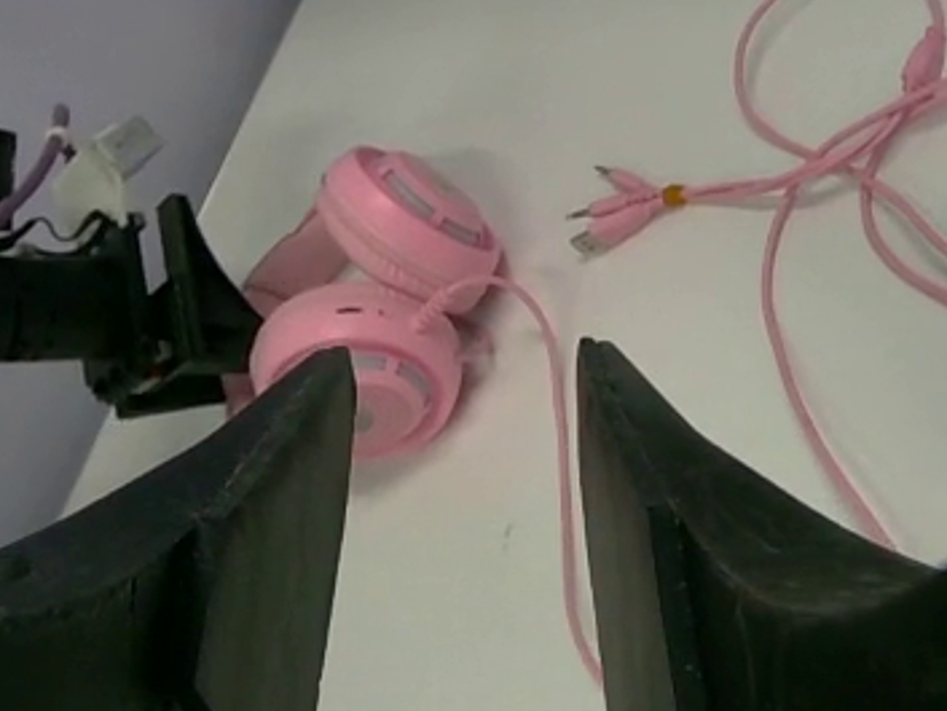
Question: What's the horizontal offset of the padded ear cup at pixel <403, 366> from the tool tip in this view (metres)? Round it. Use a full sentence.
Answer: Seen from the wrist camera, the padded ear cup at pixel <403, 366> is offset from the fingertips by 0.04 metres to the left.

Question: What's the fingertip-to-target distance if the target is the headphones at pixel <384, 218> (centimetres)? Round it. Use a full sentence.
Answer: From the end effector fingertips to the headphones at pixel <384, 218> it is 36 centimetres.

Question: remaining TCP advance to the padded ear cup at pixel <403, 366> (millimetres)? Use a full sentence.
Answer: For the fingertips to be even with the padded ear cup at pixel <403, 366>, the arm must advance 190 millimetres.

